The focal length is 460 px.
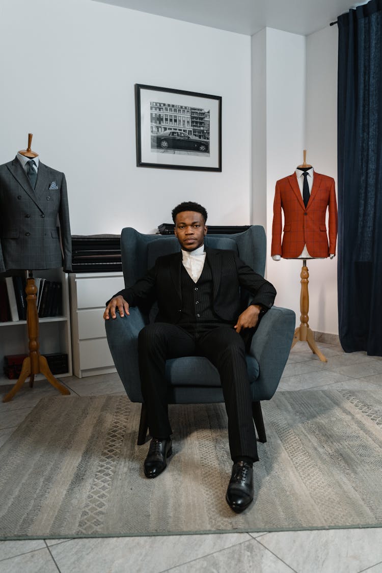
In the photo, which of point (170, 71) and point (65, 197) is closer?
point (65, 197)

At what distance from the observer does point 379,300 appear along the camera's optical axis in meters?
3.64

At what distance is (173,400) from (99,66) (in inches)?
109

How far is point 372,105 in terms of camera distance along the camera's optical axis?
11.8ft

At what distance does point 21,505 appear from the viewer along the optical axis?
1604mm

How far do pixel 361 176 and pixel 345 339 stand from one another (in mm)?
1339

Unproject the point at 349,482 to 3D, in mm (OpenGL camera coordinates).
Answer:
(591, -731, -1732)

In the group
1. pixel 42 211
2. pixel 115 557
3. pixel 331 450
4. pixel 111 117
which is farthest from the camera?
pixel 111 117

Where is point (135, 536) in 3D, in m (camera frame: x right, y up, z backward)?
(-0.17, -0.78, -1.44)

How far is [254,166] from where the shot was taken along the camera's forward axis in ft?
14.1

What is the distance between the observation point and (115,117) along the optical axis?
3.65 meters

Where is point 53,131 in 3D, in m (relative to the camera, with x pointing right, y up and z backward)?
(-1.01, 1.14, -3.41)

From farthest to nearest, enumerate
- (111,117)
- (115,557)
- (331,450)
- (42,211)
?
(111,117), (42,211), (331,450), (115,557)

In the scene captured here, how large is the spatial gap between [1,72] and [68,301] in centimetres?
165

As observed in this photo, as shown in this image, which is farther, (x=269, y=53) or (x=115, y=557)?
(x=269, y=53)

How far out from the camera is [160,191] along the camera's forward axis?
3865mm

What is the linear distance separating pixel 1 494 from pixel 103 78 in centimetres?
304

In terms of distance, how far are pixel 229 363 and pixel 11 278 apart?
1.88 metres

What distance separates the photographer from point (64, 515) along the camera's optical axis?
5.07 ft

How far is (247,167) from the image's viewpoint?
14.1 feet

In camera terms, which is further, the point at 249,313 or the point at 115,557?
the point at 249,313

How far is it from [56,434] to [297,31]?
12.9ft

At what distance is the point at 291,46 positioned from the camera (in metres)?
4.21
